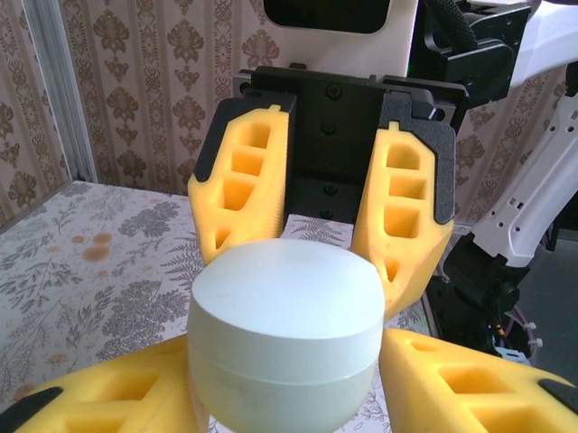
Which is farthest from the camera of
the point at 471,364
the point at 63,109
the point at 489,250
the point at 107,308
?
the point at 63,109

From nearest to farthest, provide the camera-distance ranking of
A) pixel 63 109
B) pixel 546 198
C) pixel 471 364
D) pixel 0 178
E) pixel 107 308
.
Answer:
1. pixel 471 364
2. pixel 546 198
3. pixel 107 308
4. pixel 0 178
5. pixel 63 109

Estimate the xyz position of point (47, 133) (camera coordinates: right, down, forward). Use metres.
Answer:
(-0.496, -0.169, 0.706)

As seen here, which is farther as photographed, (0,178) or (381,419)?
(0,178)

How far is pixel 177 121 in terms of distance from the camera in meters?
0.726

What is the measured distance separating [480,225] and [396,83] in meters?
0.358

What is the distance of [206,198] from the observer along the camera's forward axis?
0.348ft

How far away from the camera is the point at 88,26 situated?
64.5 cm

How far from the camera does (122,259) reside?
566 millimetres

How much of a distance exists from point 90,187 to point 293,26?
0.743 meters

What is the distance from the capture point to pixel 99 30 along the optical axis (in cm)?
64.7

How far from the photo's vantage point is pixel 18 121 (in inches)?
24.94

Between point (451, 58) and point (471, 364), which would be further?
point (451, 58)

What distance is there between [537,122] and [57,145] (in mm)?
958

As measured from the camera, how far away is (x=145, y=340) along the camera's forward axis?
44.6cm

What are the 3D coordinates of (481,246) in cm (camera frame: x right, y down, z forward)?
(23.3, 3.6, 42.8)

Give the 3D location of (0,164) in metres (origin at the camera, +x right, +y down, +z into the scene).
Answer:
(-0.511, -0.092, 0.610)

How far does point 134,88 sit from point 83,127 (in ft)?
0.512

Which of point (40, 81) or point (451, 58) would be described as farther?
point (40, 81)

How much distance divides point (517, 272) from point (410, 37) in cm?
39.0

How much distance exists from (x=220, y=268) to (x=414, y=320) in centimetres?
51.0

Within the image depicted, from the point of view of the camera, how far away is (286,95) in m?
0.133

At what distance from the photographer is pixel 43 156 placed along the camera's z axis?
70.4 cm
